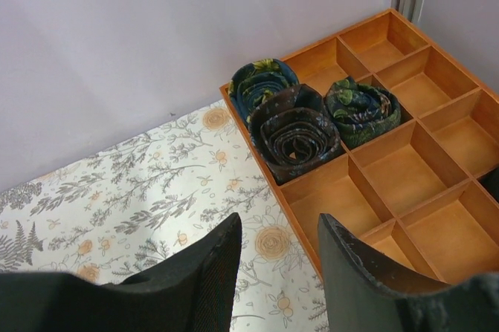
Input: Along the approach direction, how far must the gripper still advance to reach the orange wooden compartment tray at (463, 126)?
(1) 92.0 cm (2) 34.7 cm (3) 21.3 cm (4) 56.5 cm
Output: (3)
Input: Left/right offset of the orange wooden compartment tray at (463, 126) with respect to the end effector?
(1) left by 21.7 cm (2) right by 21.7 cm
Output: (2)
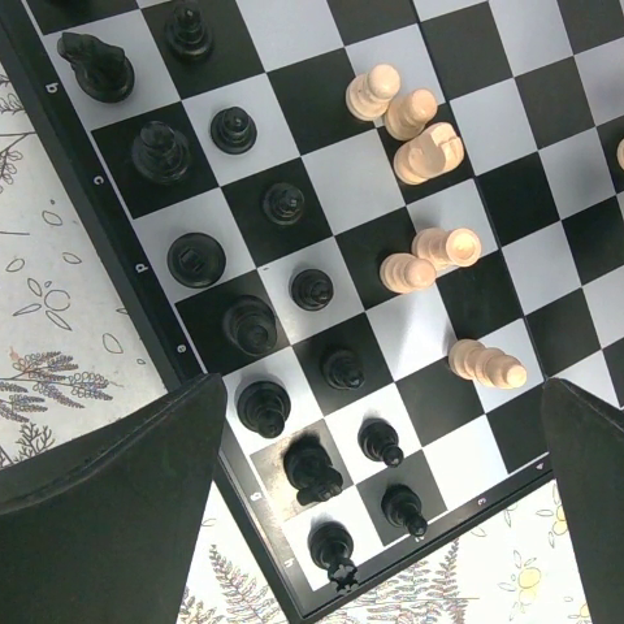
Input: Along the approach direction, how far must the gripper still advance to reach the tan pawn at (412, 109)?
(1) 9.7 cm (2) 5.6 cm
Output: (1)
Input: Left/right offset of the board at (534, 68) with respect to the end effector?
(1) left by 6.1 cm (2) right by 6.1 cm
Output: (2)
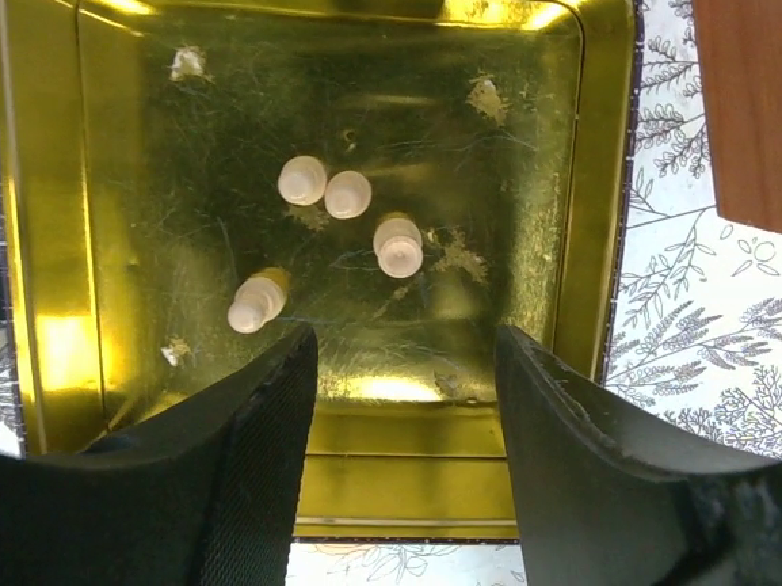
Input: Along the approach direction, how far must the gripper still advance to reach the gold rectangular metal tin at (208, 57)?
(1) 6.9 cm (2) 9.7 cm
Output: (2)
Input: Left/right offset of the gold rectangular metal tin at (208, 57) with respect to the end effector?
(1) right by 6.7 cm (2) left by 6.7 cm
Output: (2)
